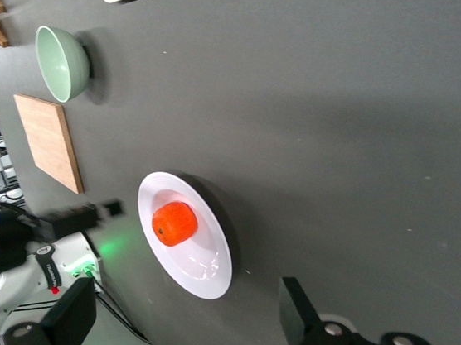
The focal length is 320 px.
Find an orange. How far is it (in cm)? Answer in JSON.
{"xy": [175, 223], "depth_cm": 48.2}
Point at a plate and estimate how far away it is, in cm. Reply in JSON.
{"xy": [196, 263], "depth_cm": 53.7}
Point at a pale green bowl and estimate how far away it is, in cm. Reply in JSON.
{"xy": [70, 79], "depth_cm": 55.3}
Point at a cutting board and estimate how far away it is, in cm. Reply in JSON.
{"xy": [44, 121], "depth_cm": 85.6}
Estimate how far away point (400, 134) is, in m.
0.265
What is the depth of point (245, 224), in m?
0.441
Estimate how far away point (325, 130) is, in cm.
31.1
